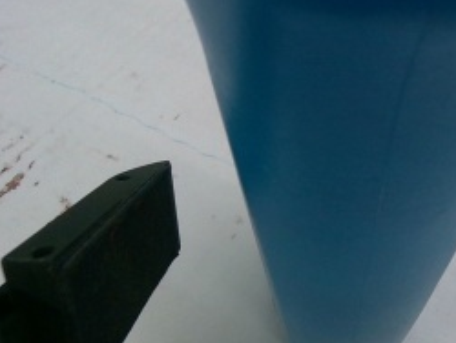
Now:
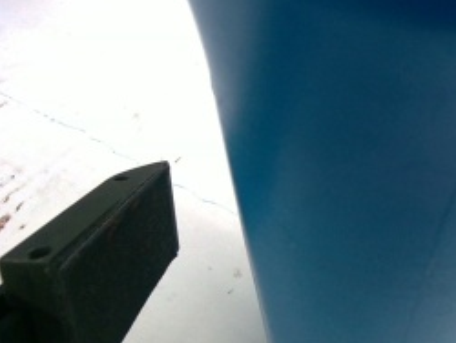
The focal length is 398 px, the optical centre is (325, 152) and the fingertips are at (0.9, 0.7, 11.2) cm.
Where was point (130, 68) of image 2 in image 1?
[124, 27]
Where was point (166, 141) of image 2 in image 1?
[165, 98]
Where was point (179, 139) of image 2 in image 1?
[177, 96]
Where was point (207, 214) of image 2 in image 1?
[207, 167]
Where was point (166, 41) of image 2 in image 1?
out of view
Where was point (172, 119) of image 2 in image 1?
[169, 77]
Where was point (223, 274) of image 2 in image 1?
[226, 221]
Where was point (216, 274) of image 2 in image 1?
[218, 221]
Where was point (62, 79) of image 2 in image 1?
[58, 40]
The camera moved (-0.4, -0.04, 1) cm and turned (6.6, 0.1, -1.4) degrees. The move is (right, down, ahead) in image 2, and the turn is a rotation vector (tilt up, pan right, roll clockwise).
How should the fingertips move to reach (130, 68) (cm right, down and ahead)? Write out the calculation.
In image 1: (124, 27)
Lens distortion: small
Without the rotation = (124, 27) rotated by (-6.6, -0.1, 1.4) degrees = (132, 71)
Disparity in y = 71 - 68 = 3 px, too small to triangulate
Depth ~ 26.9 cm
Right of the camera = (x - centre x) * depth / focal length = (130 - 325) * 26.9 / 398 = -13.2 cm
Down from the camera = (y - centre y) * depth / focal length = (68 - 152) * 26.9 / 398 = -5.7 cm
From the fingertips = (right, down, depth) - fingertips = (-13.2, -5.7, 26.9) - (0.9, 0.7, 11.2) = (-14.1, -6.4, 15.7) cm
If I closed now, would that point be between the fingertips? no
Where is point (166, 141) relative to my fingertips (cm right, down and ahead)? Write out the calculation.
In image 1: (165, 98)
Lens distortion: small
Without the rotation = (165, 98) rotated by (-6.6, -0.1, 1.4) degrees = (167, 140)
Disparity in x = 167 - 166 = 1 px, too small to triangulate
Depth ~ 22.3 cm
Right of the camera = (x - centre x) * depth / focal length = (166 - 325) * 22.3 / 398 = -8.9 cm
Down from the camera = (y - centre y) * depth / focal length = (141 - 152) * 22.3 / 398 = -0.6 cm
From the fingertips = (right, down, depth) - fingertips = (-8.9, -0.6, 22.3) - (0.9, 0.7, 11.2) = (-9.8, -1.3, 11.1) cm
If I closed now, would that point be between the fingertips? no
